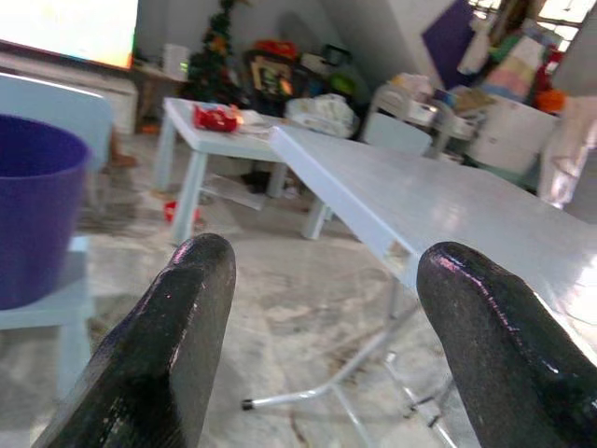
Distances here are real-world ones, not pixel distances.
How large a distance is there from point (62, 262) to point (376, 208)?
2.181 feet

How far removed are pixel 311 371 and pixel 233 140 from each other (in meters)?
0.856

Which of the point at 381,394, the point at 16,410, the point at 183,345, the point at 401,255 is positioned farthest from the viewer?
the point at 381,394

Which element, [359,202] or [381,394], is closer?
[359,202]

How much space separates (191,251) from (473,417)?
6.9cm

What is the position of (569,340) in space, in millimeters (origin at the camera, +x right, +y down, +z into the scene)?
(44, 19, 63)

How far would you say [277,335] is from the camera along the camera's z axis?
1.259 m

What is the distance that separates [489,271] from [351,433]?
3.618 feet

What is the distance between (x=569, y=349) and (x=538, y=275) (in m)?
0.535

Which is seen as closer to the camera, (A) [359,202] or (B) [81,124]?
(A) [359,202]

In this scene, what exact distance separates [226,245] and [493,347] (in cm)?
6.7

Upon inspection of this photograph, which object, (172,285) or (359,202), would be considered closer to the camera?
(172,285)

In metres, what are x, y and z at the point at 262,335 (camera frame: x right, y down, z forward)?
(-0.129, 0.364, 1.238)

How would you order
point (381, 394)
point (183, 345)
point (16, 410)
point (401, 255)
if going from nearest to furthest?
point (183, 345) → point (401, 255) → point (16, 410) → point (381, 394)

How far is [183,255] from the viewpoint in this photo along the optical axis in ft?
0.281

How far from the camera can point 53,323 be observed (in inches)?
30.56

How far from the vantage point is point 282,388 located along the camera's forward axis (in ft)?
3.572

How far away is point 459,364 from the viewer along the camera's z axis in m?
0.081

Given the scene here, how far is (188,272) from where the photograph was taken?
76 millimetres

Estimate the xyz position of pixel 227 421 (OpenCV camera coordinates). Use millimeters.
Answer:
(-188, 497, 951)

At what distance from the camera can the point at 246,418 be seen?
3.200 ft

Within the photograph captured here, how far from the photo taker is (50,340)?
0.987m

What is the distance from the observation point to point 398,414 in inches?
44.53
